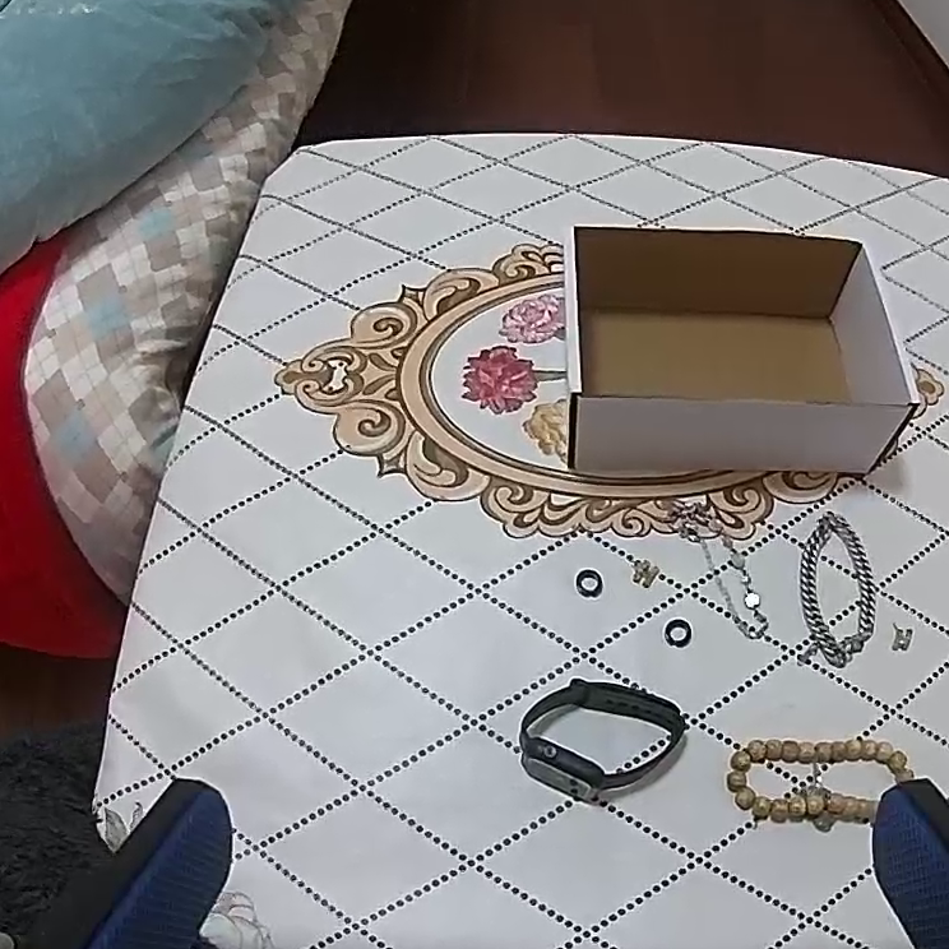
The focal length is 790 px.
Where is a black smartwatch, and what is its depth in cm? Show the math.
Location: (551, 763)
Endpoints: (527, 713), (663, 764)
Span in pixels = sqrt((663 - 527)**2 + (764 - 713)**2) = 145 px
Physical span ~ 6.9 cm
Depth = focal length * physical span / span in pixels = 790 * 6.9 / 145 = 37.6 cm
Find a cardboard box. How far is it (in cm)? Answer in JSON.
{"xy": [714, 348], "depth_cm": 46.1}
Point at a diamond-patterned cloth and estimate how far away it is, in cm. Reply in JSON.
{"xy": [374, 533], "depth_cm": 41.3}
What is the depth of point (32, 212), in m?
0.404
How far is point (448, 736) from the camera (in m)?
0.371
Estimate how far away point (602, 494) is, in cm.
42.3
